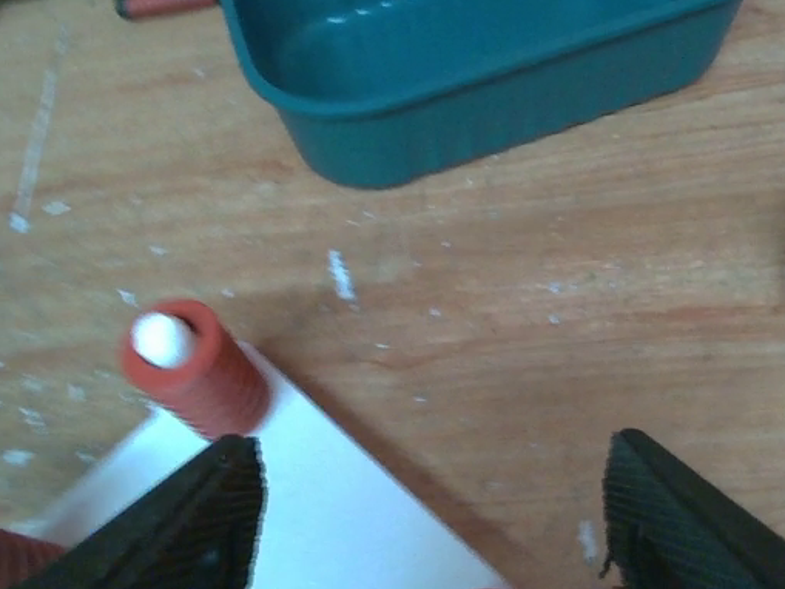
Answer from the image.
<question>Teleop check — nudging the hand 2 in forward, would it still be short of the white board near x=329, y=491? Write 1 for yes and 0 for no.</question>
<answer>1</answer>
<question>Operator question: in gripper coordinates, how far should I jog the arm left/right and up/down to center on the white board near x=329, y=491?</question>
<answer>Move 35 mm left and 85 mm down.</answer>
